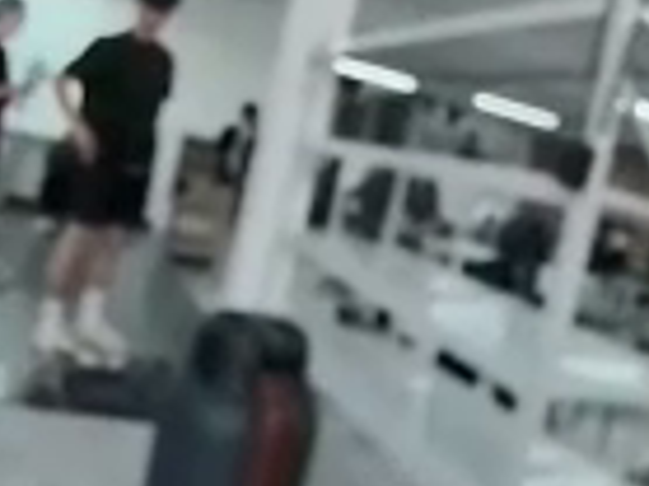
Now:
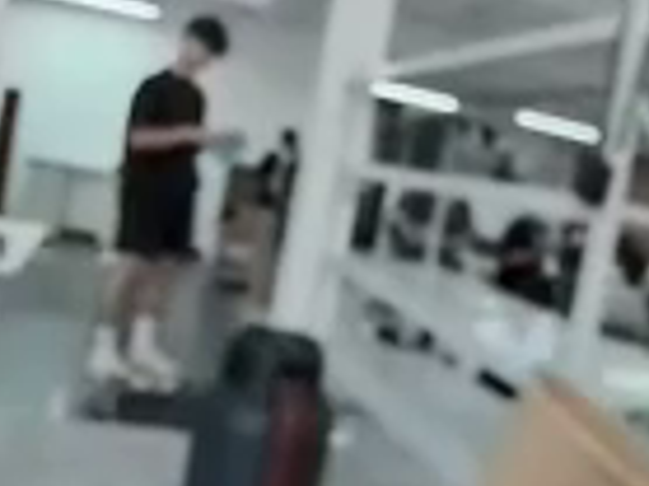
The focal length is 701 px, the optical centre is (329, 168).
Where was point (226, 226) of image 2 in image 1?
[179, 199]
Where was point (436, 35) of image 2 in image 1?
[401, 10]
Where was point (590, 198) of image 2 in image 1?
[570, 182]
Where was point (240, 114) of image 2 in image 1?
[200, 85]
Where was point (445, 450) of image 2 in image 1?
[403, 435]
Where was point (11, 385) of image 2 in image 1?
out of view
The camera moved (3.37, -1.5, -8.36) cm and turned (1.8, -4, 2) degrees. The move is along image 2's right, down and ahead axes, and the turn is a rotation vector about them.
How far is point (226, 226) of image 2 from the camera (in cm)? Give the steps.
In image 1: (179, 199)
Lens distortion: small
Without the rotation = (179, 199) rotated by (-1.8, 4, -2) degrees = (231, 225)
Shift in x = 231 - 226 = 5 px, too small to triangulate
Estimated depth ~ 614.0 cm
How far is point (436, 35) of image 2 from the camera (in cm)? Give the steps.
In image 1: (401, 10)
Lens distortion: small
Without the rotation = (401, 10) rotated by (-1.8, 4, -2) degrees = (445, 28)
Shift in x = 445 - 436 = 9 px, too small to triangulate
Estimated depth ~ 572.0 cm
